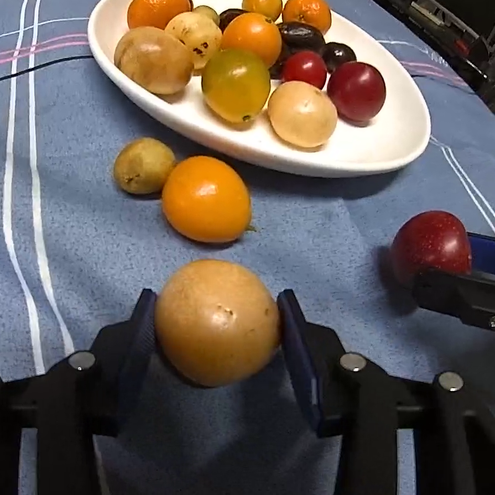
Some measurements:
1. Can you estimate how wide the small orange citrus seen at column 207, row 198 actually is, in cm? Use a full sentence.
The small orange citrus seen at column 207, row 198 has a width of 3.8 centimetres.
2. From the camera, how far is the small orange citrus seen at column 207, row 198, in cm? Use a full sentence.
From the viewpoint of this photo, the small orange citrus seen at column 207, row 198 is 13.0 centimetres away.
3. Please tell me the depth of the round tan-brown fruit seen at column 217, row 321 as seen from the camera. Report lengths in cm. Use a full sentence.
Looking through the camera, the round tan-brown fruit seen at column 217, row 321 is about 9.9 centimetres away.
